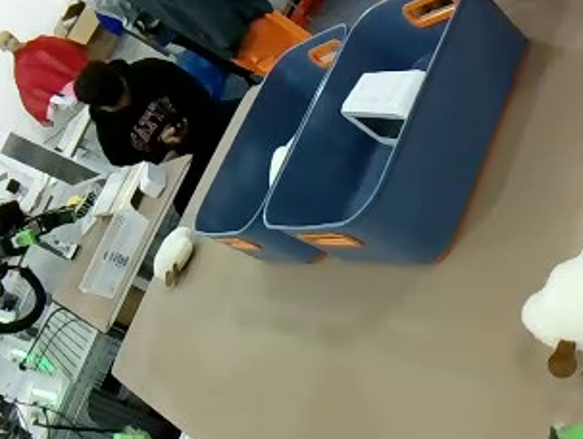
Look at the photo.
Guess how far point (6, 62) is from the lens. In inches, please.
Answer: 174.7 inches
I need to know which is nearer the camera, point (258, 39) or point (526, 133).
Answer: Point (526, 133)
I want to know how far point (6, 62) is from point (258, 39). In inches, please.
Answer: 117.7 inches
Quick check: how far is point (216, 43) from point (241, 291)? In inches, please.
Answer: 53.8 inches
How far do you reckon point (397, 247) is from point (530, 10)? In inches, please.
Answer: 11.4 inches
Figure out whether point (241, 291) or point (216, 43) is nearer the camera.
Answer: Point (241, 291)
